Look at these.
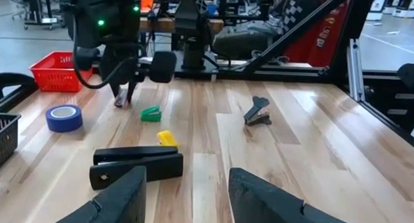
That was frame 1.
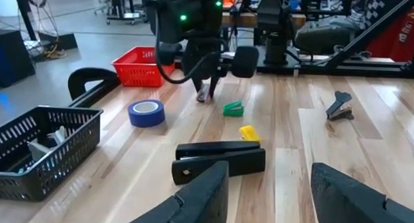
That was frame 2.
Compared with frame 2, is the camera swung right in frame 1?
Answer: Yes
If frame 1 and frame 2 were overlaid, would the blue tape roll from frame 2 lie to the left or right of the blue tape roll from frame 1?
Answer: Right
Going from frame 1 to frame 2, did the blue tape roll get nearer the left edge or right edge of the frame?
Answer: Right edge
